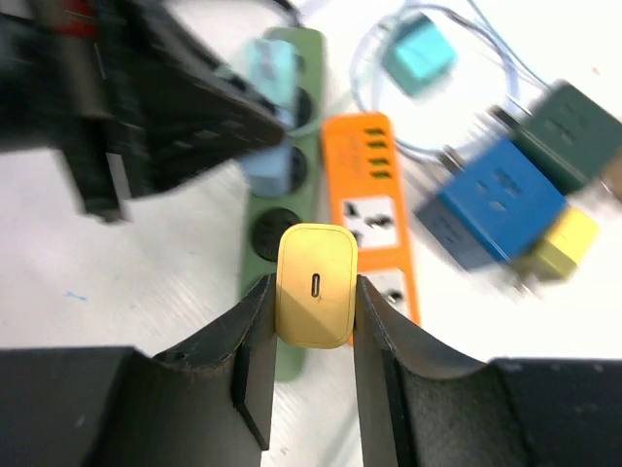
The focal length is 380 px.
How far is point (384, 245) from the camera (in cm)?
24.9
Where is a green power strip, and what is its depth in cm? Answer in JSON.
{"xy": [270, 216], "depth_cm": 24.9}
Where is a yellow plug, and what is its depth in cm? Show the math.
Position in the image: (318, 253)
Edges: (312, 346), (319, 225)
Apparent span = √((319 − 312)² + (346 − 225)²) = 121 px
Real span ≈ 4.2 cm
Depth = focal length × real span ÷ apparent span = 380 × 4.2 ÷ 121 = 13.2 cm
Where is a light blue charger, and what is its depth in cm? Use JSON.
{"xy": [270, 58], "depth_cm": 22.4}
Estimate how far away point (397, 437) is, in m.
0.062
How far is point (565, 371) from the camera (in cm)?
3.3
